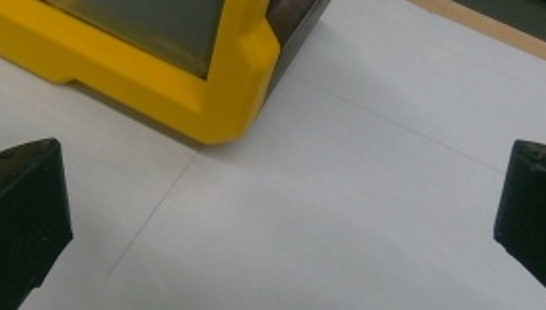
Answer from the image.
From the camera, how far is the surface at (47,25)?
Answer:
15.5 cm
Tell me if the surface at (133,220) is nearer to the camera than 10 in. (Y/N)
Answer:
Y
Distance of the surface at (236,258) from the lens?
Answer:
14.4 cm
